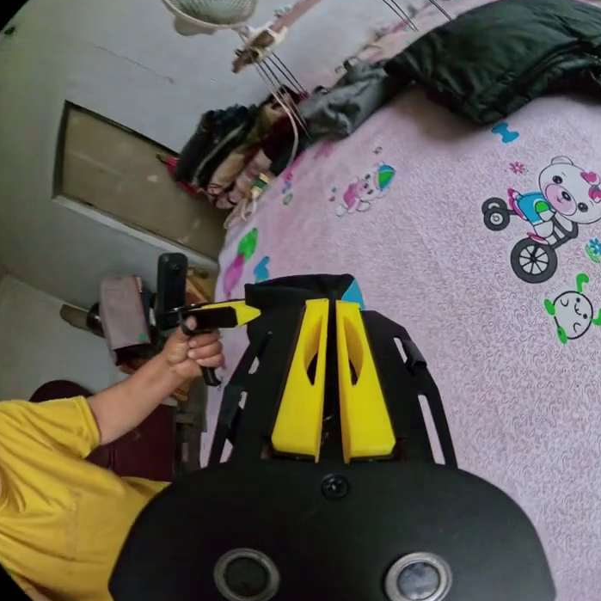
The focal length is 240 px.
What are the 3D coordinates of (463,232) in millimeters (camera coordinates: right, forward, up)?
(263, 324, 113)

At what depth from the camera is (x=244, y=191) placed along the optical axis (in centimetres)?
105.5

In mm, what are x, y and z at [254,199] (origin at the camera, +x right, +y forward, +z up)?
(-209, 987, 438)

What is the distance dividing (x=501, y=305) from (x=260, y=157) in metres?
1.06

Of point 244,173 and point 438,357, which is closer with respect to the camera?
point 438,357

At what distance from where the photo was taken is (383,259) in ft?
1.42

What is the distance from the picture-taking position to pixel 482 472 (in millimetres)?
205

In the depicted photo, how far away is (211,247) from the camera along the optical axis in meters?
2.34

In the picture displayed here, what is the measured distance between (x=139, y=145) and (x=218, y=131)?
900 millimetres

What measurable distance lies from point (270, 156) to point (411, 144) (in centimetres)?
68.3

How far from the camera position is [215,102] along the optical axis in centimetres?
112.1

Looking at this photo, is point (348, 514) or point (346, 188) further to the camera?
point (346, 188)

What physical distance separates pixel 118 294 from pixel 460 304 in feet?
9.15

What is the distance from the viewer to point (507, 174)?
0.895 feet

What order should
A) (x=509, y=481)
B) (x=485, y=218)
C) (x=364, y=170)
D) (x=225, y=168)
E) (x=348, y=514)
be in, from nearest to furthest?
1. (x=348, y=514)
2. (x=509, y=481)
3. (x=485, y=218)
4. (x=364, y=170)
5. (x=225, y=168)

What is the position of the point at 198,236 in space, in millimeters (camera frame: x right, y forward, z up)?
(-994, 2169, 612)

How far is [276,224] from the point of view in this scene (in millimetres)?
781

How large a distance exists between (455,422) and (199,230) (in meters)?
2.34

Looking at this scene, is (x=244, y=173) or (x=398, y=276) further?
(x=244, y=173)

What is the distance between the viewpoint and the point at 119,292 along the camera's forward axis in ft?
6.95

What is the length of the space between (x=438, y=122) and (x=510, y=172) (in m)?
0.24

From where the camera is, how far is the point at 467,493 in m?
0.04

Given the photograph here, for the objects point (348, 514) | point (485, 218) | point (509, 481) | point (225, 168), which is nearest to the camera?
point (348, 514)
